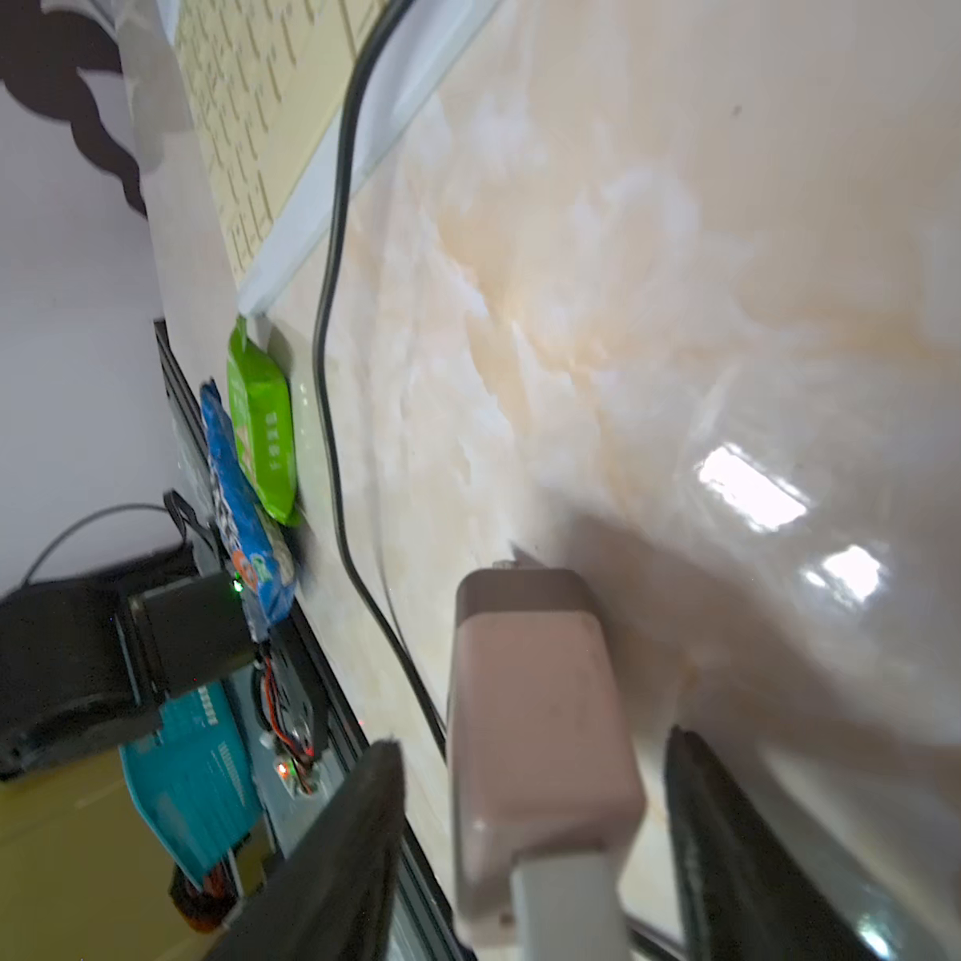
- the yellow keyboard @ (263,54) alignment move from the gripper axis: 88 mm left; 120 mm up
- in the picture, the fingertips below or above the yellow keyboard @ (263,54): below
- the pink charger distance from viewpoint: 77 mm
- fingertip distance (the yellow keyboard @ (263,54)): 209 mm
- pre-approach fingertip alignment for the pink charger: 1 mm right; 19 mm up
